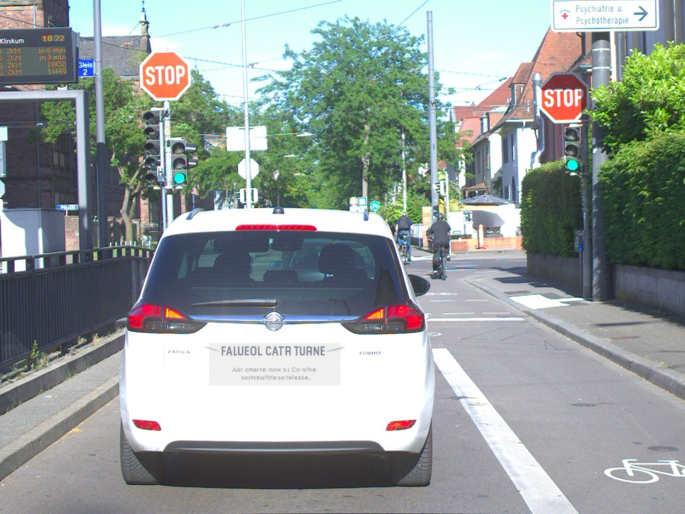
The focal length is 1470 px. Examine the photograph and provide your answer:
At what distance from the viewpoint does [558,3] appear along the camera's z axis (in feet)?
80.2

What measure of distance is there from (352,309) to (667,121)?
49.2 feet

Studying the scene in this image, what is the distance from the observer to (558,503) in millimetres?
8242

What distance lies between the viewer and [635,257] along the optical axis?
2377 centimetres

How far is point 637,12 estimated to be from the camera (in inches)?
964

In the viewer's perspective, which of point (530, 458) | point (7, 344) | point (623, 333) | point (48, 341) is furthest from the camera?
point (623, 333)

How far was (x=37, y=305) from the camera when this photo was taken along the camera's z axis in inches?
491

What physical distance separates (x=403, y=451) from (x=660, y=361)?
7.98 m

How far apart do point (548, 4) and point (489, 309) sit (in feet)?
17.2

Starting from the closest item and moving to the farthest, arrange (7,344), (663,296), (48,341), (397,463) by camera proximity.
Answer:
(397,463) < (7,344) < (48,341) < (663,296)

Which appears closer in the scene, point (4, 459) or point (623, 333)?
point (4, 459)

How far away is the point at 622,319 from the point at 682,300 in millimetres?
937

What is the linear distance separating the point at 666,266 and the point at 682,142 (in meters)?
3.14

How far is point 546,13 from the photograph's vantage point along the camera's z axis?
2446cm

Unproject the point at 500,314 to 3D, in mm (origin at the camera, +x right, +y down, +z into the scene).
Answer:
(2575, 933, 23939)

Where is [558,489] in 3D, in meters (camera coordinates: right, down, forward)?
(1.28, 1.37, 8.71)

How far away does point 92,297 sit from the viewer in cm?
1498

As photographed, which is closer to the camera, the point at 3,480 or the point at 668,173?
the point at 3,480

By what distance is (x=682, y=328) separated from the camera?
728 inches

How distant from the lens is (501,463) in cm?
963

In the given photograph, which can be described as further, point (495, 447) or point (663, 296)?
point (663, 296)

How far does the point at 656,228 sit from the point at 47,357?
11580mm

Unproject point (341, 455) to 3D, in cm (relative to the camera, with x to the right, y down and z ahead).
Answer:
(-1, 103, 768)
